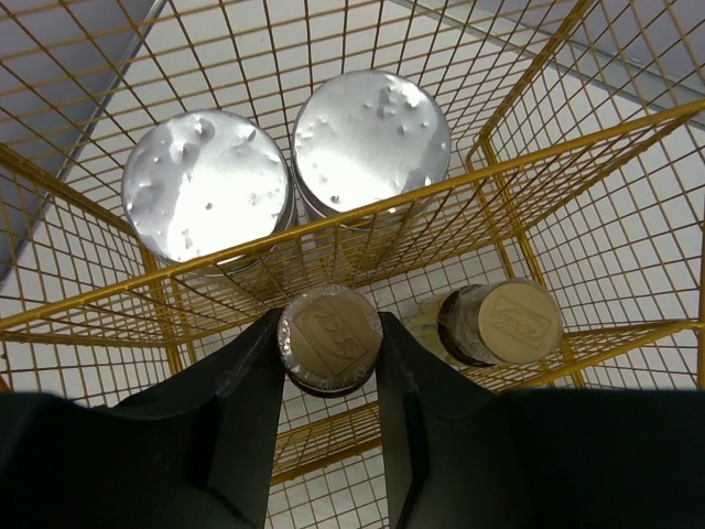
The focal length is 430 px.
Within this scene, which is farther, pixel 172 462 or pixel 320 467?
pixel 320 467

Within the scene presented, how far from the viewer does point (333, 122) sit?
0.153m

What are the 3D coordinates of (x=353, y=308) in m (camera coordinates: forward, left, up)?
(0.114, -0.001, -0.010)

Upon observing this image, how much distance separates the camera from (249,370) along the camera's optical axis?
9.2 cm

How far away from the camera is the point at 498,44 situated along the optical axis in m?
0.379

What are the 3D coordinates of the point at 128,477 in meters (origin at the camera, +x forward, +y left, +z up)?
(0.048, 0.025, -0.023)

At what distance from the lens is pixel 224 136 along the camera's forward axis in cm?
15.2

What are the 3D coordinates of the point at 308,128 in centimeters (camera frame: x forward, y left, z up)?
(15.2, 1.4, 5.1)

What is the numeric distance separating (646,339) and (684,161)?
0.899 ft

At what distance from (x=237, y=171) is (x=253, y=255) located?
3.1cm

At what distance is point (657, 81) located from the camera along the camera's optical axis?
0.380 meters

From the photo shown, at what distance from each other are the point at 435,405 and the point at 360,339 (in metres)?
0.043

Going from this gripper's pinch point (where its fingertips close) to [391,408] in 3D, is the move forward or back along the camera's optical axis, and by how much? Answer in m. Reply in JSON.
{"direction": "back", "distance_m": 0.053}

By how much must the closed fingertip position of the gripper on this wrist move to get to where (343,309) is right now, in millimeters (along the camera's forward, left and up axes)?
(-36, -4, 7)

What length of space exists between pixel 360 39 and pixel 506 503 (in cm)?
40.3

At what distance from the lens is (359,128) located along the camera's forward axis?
0.154m

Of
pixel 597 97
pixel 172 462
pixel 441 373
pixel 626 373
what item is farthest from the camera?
pixel 597 97

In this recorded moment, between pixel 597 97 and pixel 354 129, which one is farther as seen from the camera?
pixel 597 97

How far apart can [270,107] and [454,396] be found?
0.333 metres

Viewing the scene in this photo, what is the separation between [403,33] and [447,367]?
364 millimetres

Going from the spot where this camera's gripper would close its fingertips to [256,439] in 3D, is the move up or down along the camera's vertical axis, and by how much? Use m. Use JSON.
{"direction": "down", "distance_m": 0.021}

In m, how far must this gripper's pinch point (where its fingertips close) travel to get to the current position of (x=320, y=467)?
0.058

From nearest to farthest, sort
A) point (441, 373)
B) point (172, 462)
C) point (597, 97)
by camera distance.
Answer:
1. point (172, 462)
2. point (441, 373)
3. point (597, 97)

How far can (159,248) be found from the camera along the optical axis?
0.142m

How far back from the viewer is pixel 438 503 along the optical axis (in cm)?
6.1

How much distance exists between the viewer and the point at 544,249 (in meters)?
0.342

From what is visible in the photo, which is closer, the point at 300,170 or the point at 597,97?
the point at 300,170
